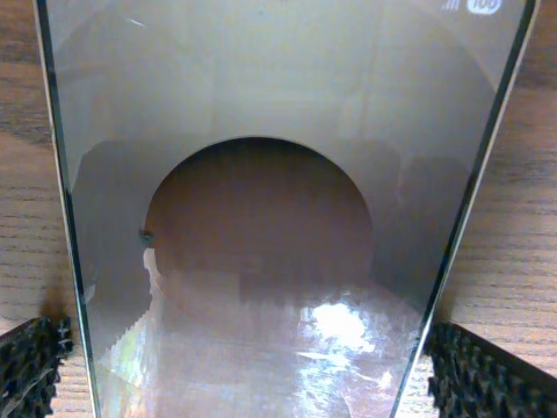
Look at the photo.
### Give the straight-line distance between the phone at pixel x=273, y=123 and the tool tip. (Unit: inches) Roughly is fine. Write numbers in words.
two inches

